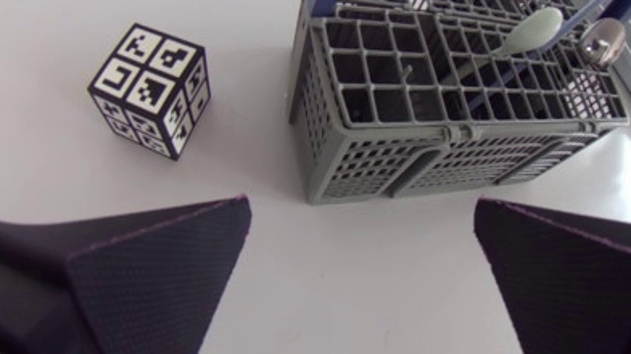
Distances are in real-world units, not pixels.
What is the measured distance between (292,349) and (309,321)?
0.077 feet

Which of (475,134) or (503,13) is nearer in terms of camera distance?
(475,134)

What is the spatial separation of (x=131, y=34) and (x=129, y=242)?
207 mm

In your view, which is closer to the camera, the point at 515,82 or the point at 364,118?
the point at 364,118

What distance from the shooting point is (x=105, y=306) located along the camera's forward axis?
0.170ft

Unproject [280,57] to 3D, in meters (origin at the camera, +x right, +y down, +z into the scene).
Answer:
(-0.031, -0.100, 0.296)

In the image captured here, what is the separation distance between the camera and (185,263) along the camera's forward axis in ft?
0.26

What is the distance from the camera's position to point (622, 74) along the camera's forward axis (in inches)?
14.84

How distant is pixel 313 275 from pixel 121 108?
162 mm

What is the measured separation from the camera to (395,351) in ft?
0.75

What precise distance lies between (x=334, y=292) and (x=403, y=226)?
0.232 feet

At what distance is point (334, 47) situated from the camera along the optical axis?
16.3cm

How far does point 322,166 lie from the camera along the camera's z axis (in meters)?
0.20

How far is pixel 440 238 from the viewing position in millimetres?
263

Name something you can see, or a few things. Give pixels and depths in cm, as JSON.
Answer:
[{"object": "green spoon", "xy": [515, 34], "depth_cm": 14.7}, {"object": "patterned cube", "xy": [150, 89], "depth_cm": 20.2}]

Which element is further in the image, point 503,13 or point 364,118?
point 503,13

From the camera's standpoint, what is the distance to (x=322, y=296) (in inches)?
9.30

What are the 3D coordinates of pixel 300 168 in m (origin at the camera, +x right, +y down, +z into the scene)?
(-0.011, -0.006, 0.265)
